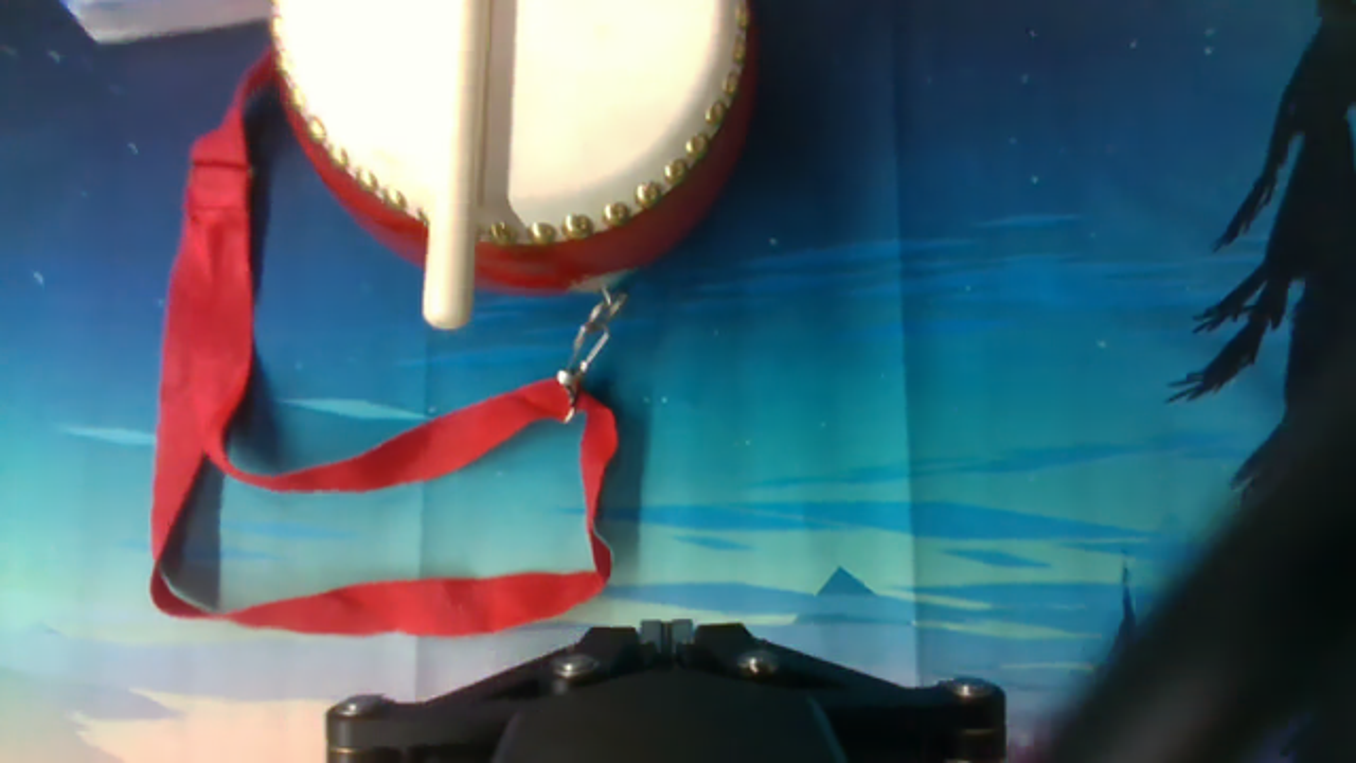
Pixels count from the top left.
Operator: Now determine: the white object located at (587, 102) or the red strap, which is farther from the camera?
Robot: The red strap.
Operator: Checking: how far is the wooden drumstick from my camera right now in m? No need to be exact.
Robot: Approximately 0.31 m.
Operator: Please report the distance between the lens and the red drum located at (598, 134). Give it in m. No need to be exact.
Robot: Approximately 0.32 m.
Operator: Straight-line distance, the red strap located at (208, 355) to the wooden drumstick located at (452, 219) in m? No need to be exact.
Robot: Approximately 0.17 m.
